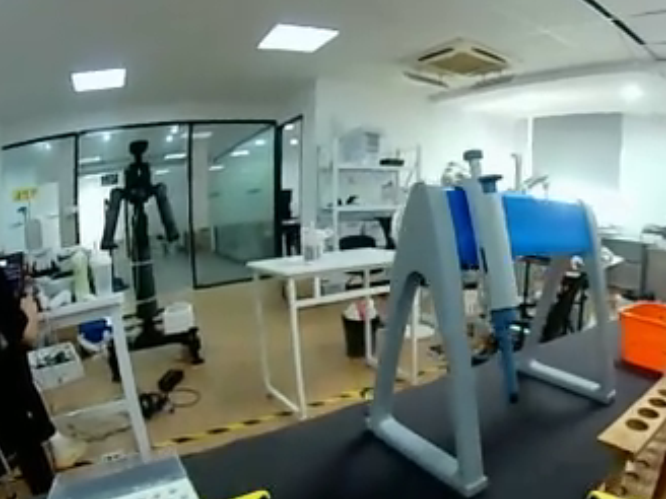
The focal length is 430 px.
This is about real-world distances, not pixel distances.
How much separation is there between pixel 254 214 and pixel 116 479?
5.916 meters

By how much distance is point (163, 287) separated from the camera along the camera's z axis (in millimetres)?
5534

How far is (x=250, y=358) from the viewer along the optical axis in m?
2.954

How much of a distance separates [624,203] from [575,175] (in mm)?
896

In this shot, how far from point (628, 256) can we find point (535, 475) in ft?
17.690

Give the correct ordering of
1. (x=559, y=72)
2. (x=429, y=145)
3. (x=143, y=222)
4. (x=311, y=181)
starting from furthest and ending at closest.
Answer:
(x=429, y=145)
(x=311, y=181)
(x=559, y=72)
(x=143, y=222)

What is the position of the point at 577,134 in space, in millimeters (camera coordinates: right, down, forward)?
(3374, -1833, 5379)

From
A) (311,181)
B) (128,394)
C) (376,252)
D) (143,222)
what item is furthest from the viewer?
(311,181)

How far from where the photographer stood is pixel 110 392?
251.1cm

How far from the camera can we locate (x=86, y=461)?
165.0 centimetres

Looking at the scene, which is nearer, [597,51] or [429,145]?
[597,51]

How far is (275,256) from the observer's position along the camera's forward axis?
6.290 m

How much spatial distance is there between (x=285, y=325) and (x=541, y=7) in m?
3.351

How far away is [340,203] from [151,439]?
3.590m

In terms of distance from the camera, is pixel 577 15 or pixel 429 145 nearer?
pixel 577 15

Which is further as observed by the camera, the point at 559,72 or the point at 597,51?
the point at 559,72

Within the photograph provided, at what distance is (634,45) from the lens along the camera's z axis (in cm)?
279.6

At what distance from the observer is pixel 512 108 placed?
18.451ft

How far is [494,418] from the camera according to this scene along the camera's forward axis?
0.458m

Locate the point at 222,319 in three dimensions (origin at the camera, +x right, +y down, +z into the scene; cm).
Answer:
(-109.0, 63.7, 408.0)

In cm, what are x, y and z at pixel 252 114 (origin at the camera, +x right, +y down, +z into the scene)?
(-120.3, -196.3, 596.2)

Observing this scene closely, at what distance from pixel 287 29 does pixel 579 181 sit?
14.574ft

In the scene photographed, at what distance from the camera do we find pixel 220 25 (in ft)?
10.806
